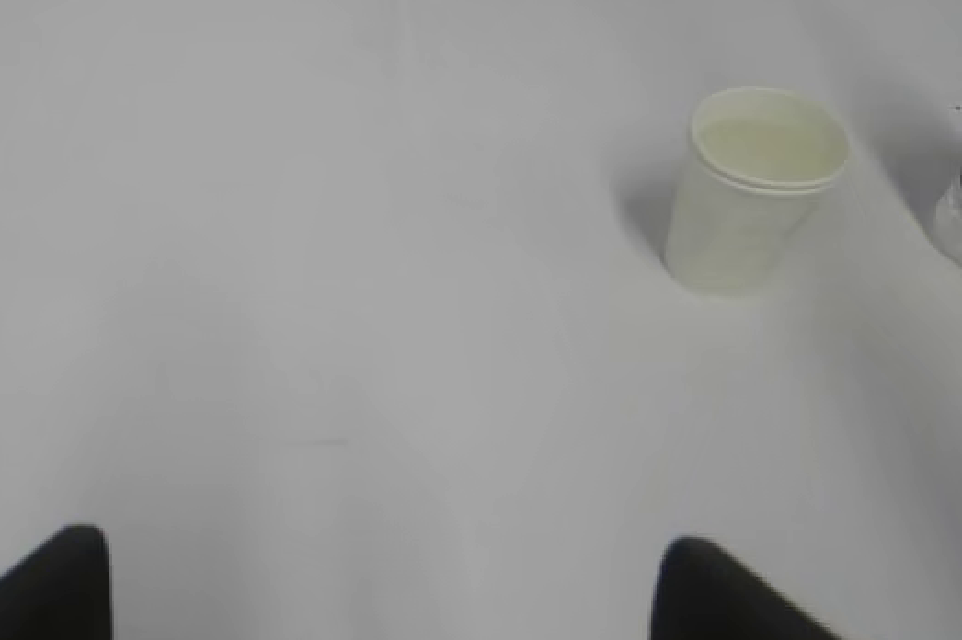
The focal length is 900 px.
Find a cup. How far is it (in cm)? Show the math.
Position in the image: (767, 149)
Opposite edges: (737, 293), (779, 90)
Size in pixels = sqrt((779 - 737)^2 + (293 - 90)^2) = 207 px
Actual size ≈ 9.6 cm
Distance from the camera = focal length * actual size / size in pixels = 900 * 9.6 / 207 = 41.7 cm
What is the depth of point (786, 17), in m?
0.624
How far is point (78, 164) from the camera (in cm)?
50.8
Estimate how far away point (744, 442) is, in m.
0.401
